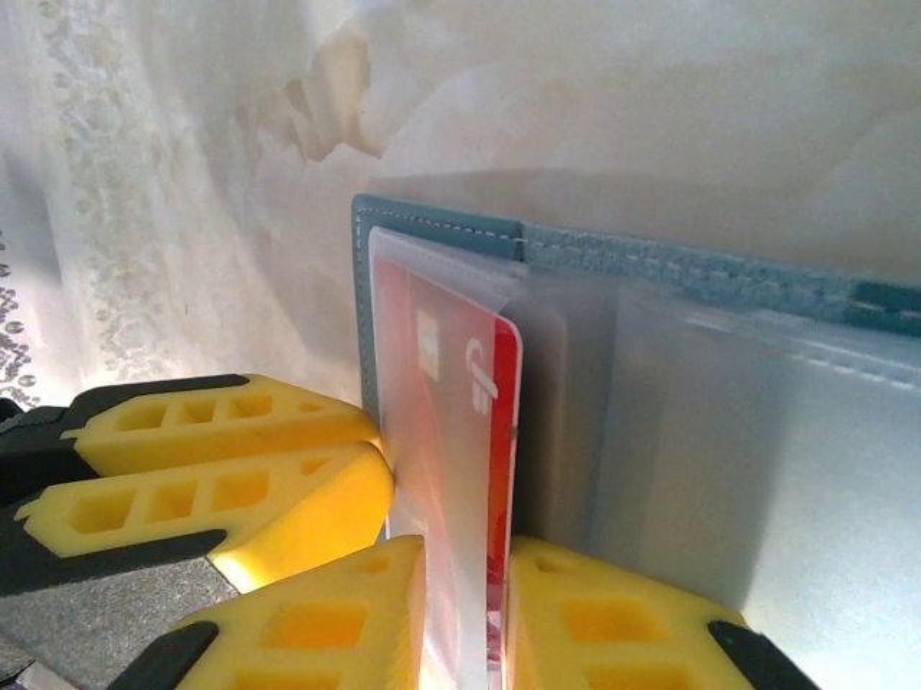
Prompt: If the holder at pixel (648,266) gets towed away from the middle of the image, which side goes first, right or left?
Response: right

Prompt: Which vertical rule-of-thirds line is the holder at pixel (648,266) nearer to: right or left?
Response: right

